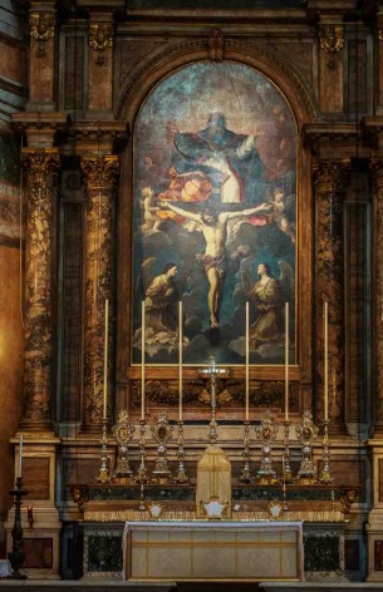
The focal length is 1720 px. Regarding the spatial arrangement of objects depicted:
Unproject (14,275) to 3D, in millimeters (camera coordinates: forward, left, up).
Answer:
(30990, 3193, 374)

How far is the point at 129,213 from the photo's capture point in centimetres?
3142

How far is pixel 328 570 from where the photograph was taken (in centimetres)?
2577

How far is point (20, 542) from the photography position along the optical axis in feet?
81.5

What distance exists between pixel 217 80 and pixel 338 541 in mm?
9995

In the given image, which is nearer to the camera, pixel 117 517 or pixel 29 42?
pixel 117 517

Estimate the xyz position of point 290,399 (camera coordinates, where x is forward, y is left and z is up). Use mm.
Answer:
(30733, -1777, -1855)

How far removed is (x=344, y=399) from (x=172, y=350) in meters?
3.21

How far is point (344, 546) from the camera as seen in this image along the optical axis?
29.0 meters

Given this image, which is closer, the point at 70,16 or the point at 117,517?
the point at 117,517

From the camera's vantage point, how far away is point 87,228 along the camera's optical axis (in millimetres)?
31079

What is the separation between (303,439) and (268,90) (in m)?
6.87

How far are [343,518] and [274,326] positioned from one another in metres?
5.50

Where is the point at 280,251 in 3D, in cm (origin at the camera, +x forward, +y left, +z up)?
(3133, -163, 81)

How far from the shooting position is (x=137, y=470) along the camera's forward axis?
30.0 m

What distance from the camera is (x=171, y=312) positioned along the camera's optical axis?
31.1 metres

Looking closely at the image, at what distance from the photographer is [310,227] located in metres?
31.2

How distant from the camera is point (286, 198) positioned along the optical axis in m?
31.5

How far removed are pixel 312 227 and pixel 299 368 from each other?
8.53ft

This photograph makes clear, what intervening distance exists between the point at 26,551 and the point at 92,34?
31.0ft

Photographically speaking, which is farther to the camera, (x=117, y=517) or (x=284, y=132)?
(x=284, y=132)
